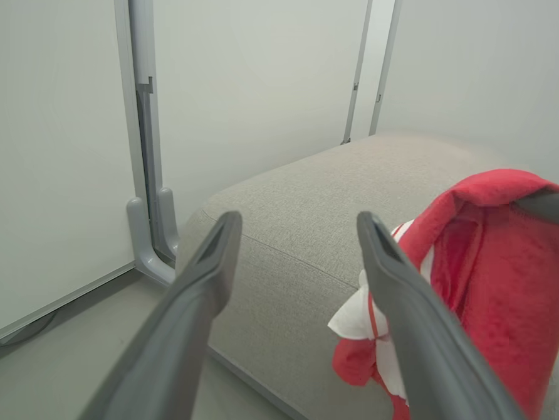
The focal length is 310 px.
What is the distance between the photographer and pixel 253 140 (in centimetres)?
100.1

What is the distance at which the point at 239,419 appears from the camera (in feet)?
1.808

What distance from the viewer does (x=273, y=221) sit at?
453 millimetres

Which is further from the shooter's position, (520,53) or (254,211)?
(520,53)

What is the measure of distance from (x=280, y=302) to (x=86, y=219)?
487 mm

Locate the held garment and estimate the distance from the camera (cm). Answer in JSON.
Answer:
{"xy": [503, 284], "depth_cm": 19.2}

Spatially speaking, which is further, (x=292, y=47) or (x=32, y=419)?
(x=292, y=47)

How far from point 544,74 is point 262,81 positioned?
3.240ft

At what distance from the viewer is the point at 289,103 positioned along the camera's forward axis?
1076 mm

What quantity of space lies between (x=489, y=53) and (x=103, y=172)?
130.3 centimetres

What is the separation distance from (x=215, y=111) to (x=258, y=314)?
1.954ft

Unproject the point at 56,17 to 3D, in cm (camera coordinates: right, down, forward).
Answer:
(-36.2, -31.1, 50.1)

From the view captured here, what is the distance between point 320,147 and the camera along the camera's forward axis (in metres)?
1.371

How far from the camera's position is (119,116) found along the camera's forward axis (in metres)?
0.643

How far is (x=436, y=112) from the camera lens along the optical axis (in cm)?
121.1

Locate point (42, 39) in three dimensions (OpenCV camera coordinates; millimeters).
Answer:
(-379, -273, 498)

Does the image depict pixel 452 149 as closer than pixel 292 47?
Yes

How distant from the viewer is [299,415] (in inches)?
18.55
